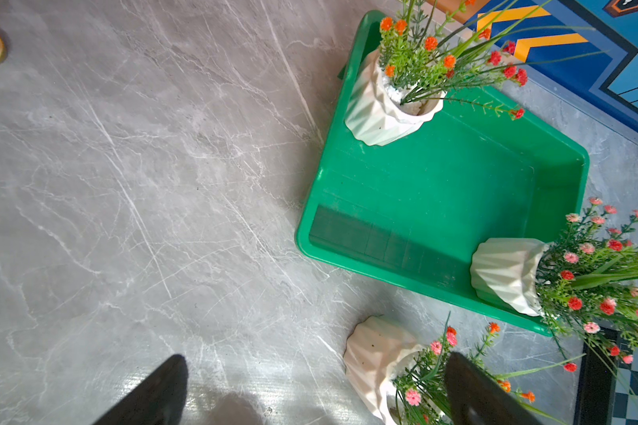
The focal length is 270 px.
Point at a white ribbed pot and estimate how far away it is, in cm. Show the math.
Location: (377, 122)
Endpoints: (355, 84), (414, 131)
Size in pixels = sqrt((414 - 355)**2 + (131 - 84)**2) = 75 px
Physical size ~ 7.7 cm
Depth = focal length * physical size / size in pixels = 270 * 7.7 / 75 = 27.7 cm
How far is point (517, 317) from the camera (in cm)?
32.7
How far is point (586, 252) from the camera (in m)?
0.25
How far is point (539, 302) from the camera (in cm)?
30.5
